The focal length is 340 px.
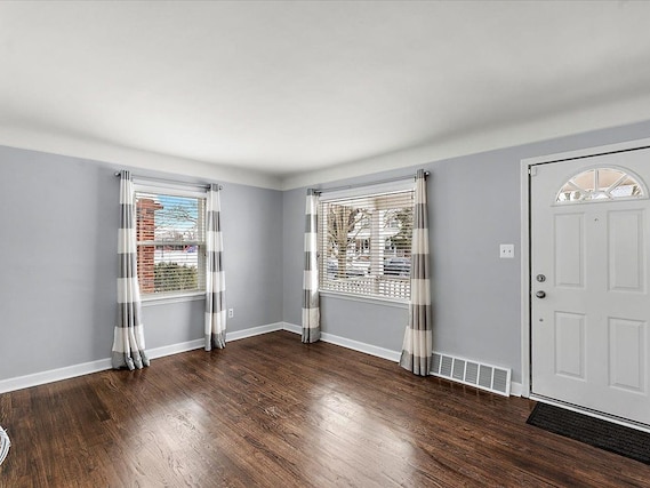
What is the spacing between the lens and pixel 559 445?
2257mm

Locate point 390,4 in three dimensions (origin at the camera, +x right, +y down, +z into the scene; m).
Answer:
(0.30, -1.11, 1.54)

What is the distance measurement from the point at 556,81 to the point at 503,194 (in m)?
1.12

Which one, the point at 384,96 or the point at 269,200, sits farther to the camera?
the point at 269,200

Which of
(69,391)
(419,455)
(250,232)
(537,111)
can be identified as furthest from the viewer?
(250,232)

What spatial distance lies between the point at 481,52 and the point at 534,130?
1.41 metres

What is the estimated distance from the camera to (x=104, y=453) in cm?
228

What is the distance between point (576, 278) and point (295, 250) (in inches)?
143

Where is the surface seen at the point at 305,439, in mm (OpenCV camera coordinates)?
(-133, 1378, 2390)

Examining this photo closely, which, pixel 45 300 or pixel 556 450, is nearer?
pixel 556 450

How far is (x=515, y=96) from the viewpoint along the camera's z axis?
2.47 meters

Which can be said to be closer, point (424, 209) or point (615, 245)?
point (615, 245)

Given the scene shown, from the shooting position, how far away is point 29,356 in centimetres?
338

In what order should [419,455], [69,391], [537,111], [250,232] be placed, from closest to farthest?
1. [419,455]
2. [537,111]
3. [69,391]
4. [250,232]

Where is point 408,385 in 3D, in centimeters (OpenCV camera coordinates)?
(82, 139, 328)

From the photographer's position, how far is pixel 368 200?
14.4 feet

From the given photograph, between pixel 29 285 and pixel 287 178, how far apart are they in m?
3.37

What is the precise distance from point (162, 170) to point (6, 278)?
6.01ft

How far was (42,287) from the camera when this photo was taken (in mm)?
3451

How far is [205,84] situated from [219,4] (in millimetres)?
857

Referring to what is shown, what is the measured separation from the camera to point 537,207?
2928 mm

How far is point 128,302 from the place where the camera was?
3.79 metres

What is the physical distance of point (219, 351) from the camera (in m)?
4.42
